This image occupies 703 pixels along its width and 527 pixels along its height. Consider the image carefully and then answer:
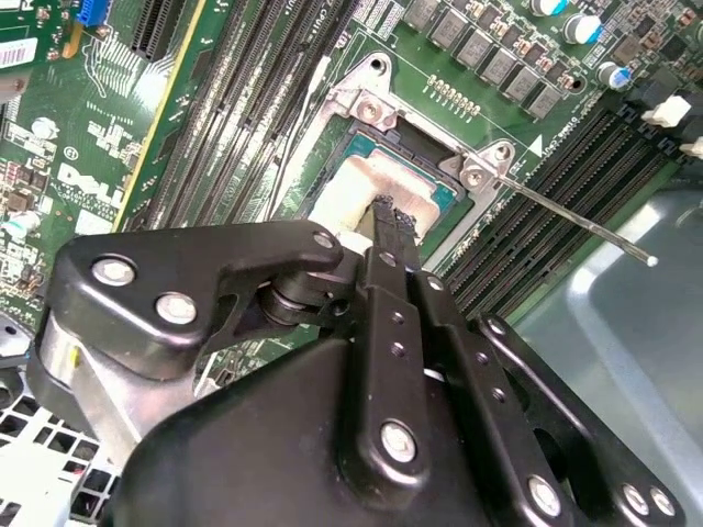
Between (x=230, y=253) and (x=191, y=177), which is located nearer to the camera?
(x=230, y=253)

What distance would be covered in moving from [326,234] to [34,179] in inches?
5.21

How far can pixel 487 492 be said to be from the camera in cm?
6.9

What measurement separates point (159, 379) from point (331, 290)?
0.049 m

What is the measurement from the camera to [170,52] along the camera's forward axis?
0.478ft

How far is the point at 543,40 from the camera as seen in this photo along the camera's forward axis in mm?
141

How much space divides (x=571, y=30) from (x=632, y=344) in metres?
0.109

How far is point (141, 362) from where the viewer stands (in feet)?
0.215

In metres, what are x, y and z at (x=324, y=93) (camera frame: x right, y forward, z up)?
(-0.009, 0.151, 0.058)

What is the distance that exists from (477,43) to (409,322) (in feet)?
0.313

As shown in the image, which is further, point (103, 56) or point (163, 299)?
point (103, 56)

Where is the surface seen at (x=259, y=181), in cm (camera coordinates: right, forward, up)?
(-3.5, 16.8, 3.1)

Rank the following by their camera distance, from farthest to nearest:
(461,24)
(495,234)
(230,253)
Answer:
(495,234) > (461,24) > (230,253)

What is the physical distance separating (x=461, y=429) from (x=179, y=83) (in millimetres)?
117

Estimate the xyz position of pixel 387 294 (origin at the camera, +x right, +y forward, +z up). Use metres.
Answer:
(0.008, 0.099, -0.008)

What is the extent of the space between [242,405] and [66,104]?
14.8 cm

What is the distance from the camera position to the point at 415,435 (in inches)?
2.53

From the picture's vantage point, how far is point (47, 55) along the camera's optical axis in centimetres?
12.7

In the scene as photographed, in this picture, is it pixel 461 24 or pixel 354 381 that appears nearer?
pixel 354 381

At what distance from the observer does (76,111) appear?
0.513 ft

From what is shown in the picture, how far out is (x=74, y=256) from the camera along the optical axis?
6.7 centimetres

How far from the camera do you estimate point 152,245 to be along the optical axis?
3.09 inches

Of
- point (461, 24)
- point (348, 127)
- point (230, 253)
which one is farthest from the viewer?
point (348, 127)
